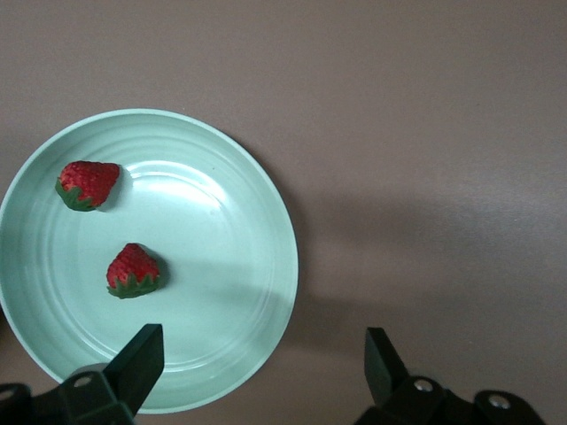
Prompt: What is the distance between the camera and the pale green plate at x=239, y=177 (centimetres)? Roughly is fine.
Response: 22 centimetres.

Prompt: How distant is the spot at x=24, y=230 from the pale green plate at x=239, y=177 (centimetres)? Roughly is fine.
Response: 15 centimetres.

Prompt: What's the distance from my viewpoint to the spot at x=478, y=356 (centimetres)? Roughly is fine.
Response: 24 centimetres.

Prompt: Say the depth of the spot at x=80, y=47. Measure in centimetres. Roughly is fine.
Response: 23 centimetres.

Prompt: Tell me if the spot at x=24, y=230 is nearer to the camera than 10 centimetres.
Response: No.

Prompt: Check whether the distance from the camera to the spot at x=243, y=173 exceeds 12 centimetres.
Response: Yes.

